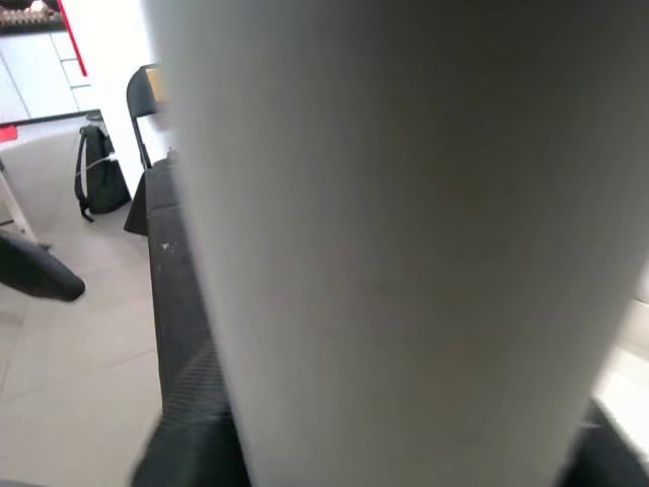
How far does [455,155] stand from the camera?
42 mm

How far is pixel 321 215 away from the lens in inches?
1.81

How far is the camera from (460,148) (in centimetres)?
4.1

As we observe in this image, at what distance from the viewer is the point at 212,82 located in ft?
0.148

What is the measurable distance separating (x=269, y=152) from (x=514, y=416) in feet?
0.156

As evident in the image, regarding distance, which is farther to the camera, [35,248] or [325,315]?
[35,248]

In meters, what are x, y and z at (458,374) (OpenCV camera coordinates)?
(0.017, 0.017, 0.052)

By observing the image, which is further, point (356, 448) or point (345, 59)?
point (356, 448)

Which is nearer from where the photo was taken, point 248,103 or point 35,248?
point 248,103

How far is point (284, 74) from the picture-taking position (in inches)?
1.64

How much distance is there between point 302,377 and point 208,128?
34 millimetres

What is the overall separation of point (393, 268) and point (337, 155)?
0.014 metres

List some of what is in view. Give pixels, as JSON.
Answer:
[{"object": "black backpack", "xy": [100, 177]}, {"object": "dark chair", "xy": [142, 102]}]

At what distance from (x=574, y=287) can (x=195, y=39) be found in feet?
0.167

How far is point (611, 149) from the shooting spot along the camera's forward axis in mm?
42

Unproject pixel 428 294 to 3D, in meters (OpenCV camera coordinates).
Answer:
(0.012, 0.007, 0.048)

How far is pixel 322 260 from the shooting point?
1.89 inches

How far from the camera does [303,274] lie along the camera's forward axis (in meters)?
0.049
